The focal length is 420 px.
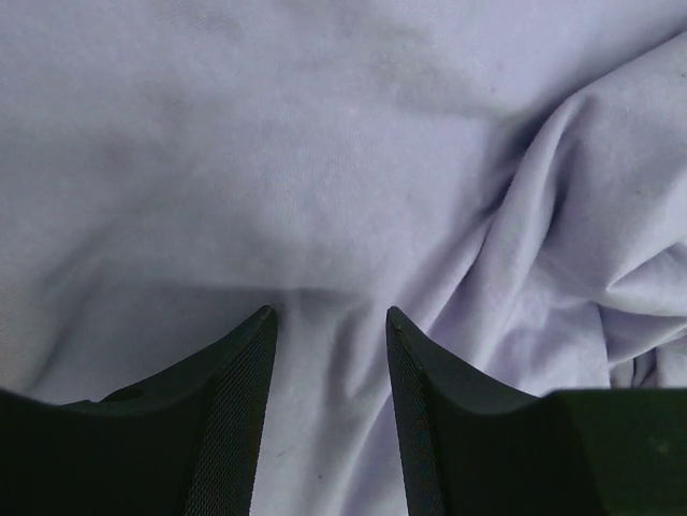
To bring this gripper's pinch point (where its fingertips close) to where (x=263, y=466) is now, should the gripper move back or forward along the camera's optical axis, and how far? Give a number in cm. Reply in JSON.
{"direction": "forward", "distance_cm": 2.3}

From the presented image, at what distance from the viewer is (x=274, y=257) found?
15.0 centimetres

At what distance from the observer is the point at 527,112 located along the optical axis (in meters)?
0.191

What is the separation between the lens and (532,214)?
0.592ft

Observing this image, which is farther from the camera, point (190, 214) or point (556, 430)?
point (190, 214)

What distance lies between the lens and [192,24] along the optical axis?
0.117m

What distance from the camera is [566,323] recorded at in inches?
9.11

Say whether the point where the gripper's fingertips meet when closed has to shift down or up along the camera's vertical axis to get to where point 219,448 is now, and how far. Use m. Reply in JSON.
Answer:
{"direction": "down", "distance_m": 0.017}

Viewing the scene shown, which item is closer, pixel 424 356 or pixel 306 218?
pixel 424 356

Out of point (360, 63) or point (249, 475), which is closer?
point (249, 475)

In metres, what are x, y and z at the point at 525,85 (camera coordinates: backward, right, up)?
(-0.186, 0.080, 0.079)

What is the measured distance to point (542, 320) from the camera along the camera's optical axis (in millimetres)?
234

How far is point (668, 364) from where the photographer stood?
0.266 metres

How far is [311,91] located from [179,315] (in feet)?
0.281

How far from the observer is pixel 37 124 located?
10.7 centimetres

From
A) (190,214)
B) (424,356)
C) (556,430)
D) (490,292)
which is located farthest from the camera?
(490,292)

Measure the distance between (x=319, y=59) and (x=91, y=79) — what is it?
67mm

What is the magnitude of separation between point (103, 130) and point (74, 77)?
1.4cm

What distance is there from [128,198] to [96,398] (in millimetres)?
65

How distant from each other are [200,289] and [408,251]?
3.37 inches

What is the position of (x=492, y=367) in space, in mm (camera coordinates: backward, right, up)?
(-224, 78, -55)

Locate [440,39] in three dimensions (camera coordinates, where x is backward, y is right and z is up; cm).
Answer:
(-15.6, 3.5, 8.4)

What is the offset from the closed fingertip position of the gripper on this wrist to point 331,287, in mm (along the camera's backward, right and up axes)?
(-16, 0, 9)

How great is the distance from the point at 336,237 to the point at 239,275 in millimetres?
38

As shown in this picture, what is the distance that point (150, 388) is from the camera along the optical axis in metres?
0.078

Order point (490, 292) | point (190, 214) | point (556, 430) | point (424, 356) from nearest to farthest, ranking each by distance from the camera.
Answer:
point (556, 430), point (424, 356), point (190, 214), point (490, 292)

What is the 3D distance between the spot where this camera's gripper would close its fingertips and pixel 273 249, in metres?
0.030
